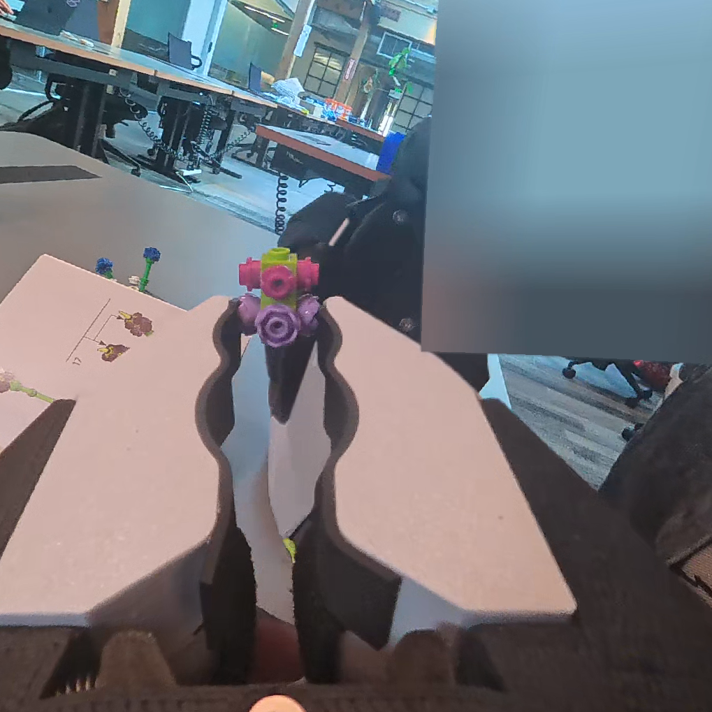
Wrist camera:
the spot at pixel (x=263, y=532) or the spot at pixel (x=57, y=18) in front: the spot at pixel (x=263, y=532)
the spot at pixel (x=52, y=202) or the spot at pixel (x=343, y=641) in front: the spot at pixel (x=343, y=641)
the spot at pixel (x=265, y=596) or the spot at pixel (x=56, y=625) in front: the spot at pixel (x=56, y=625)
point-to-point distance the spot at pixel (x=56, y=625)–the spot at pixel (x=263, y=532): 0.20 meters
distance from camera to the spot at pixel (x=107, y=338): 0.26 meters
